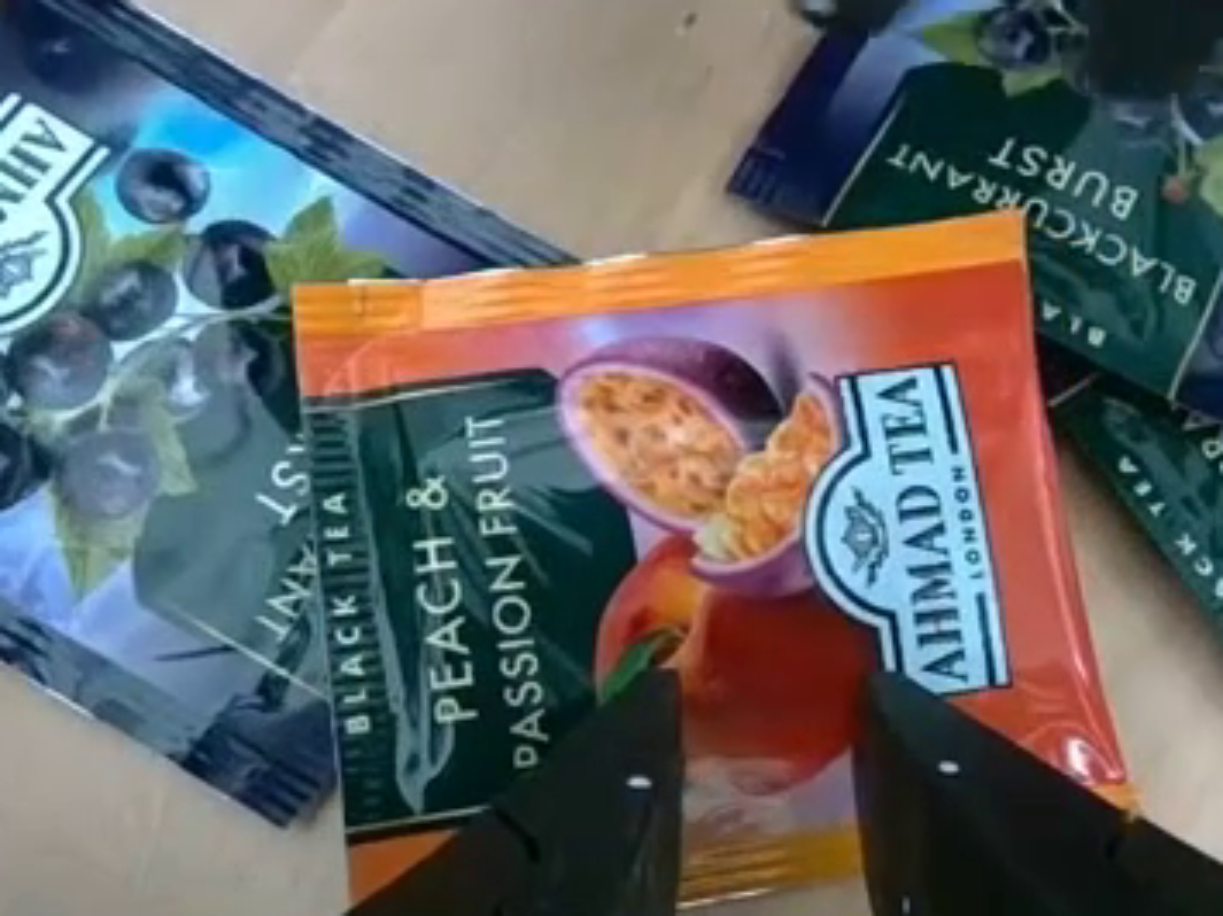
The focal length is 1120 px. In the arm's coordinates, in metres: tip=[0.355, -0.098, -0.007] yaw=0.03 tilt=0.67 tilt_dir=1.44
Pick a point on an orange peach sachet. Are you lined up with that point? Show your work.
Orange peach sachet: pixel (690, 556)
Going straight down, the gripper lands at: (733, 729)
Error right in the picture ~ -0.007 m
Error up in the picture ~ 0.015 m
Picture right, in the arm's axes = (cos(yaw), sin(yaw)) = (cos(0.03), sin(0.03)) = (1.000, 0.030)
Picture up, in the arm's axes = (-sin(yaw), cos(yaw)) = (-0.030, 1.000)
Move = error right * picture right + error up * picture up = -0.007 * (1.000, 0.030) + 0.015 * (-0.030, 1.000) = (-0.007, 0.015) m
Target = tip + move = (0.355, -0.098) + (-0.007, 0.015) = (0.348, -0.083) m
Distance to move = sqrt((-0.007)**2 + 0.015**2) = 0.017 m
Lined up (within 0.02 m)? 0.017 < 0.02, so yes
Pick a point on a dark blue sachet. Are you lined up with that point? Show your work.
Dark blue sachet: pixel (70, 383)
Going straight down, the gripper lands at: (733, 729)
Error right in the picture ~ -0.066 m
Error up in the picture ~ 0.032 m
Picture right, in the arm's axes = (cos(yaw), sin(yaw)) = (cos(0.03), sin(0.03)) = (1.000, 0.030)
Picture up, in the arm's axes = (-sin(yaw), cos(yaw)) = (-0.030, 1.000)
Move = error right * picture right + error up * picture up = -0.066 * (1.000, 0.030) + 0.032 * (-0.030, 1.000) = (-0.067, 0.030) m
Target = tip + move = (0.355, -0.098) + (-0.067, 0.030) = (0.288, -0.068) m
Distance to move = sqrt((-0.067)**2 + 0.030**2) = 0.073 m
Lined up (within 0.02 m)? 0.073 >= 0.02, so no
